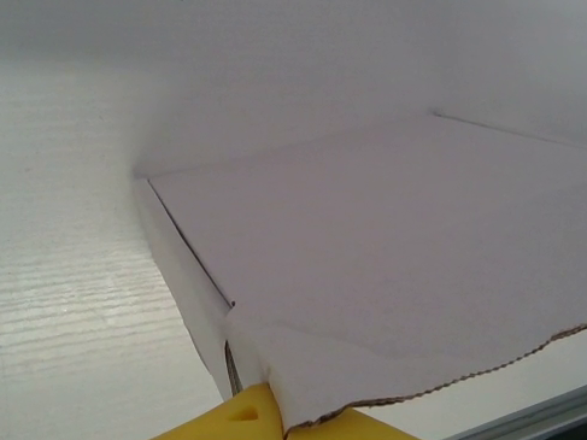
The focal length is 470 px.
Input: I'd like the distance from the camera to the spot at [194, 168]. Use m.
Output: About 0.200 m.
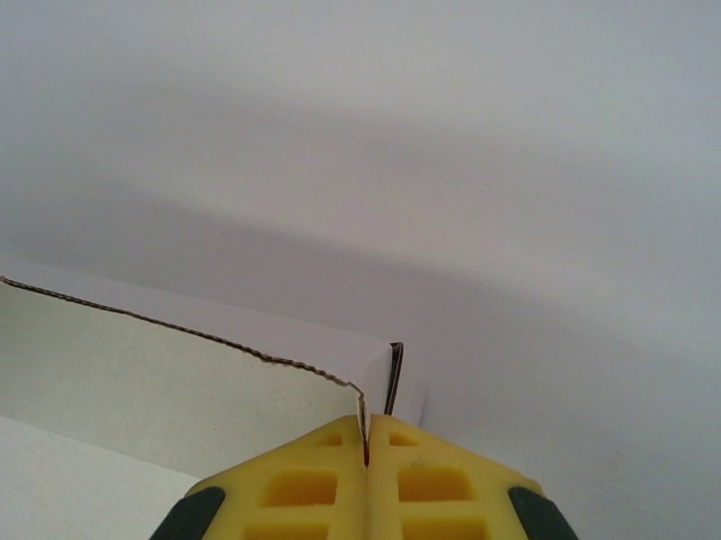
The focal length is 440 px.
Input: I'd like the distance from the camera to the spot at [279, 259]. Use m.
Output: About 0.247 m.
